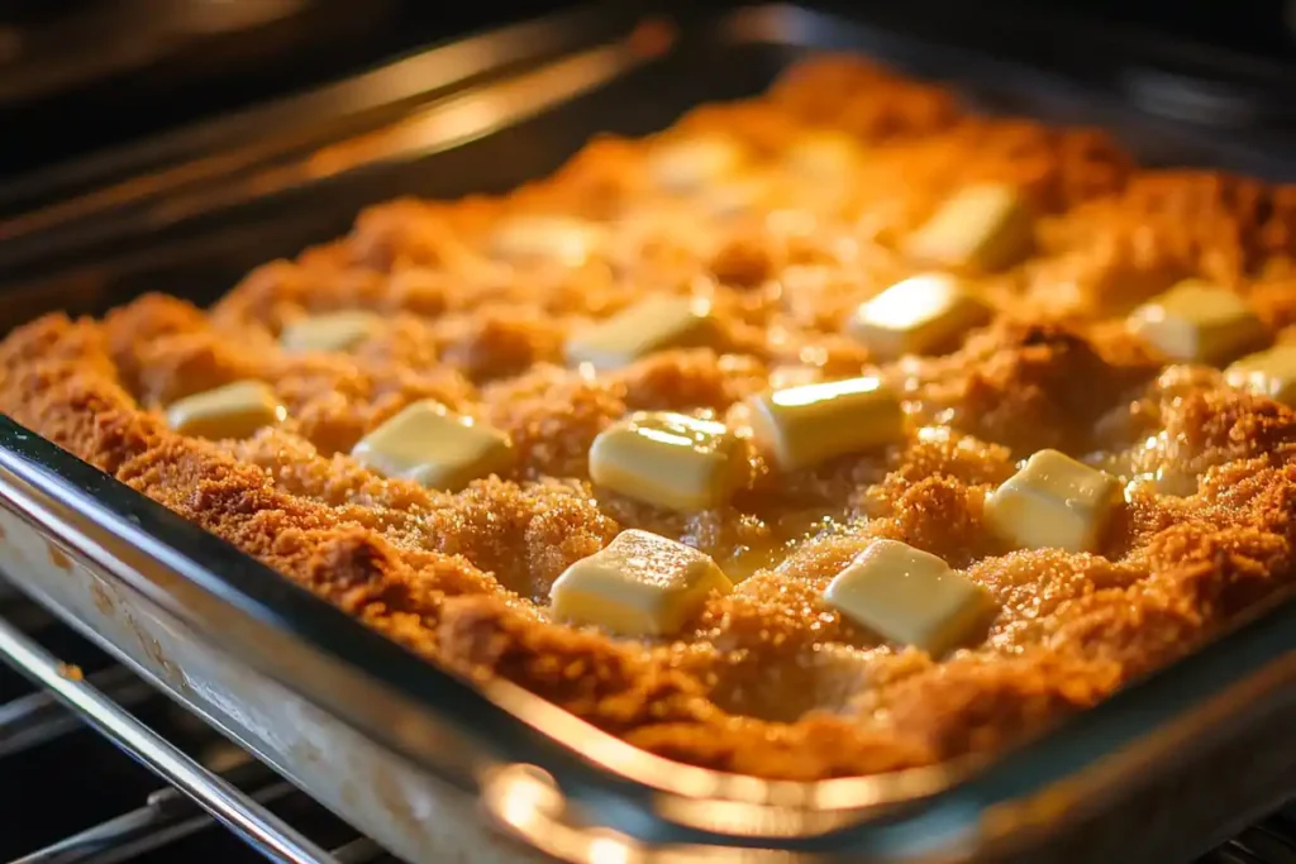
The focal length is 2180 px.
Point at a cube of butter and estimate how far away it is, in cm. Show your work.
Pixel: (638, 586)
Endpoints: (549, 597), (724, 576)
Size in the image = √((724 − 549)² + (597 − 576)²) = 176 px
True size ≈ 2.8 cm
Distance from the camera = focal length × true size ÷ size in the image = 2180 × 2.8 ÷ 176 = 34.7 cm
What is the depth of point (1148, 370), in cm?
41.0
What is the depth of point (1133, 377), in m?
0.409
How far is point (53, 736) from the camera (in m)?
0.377
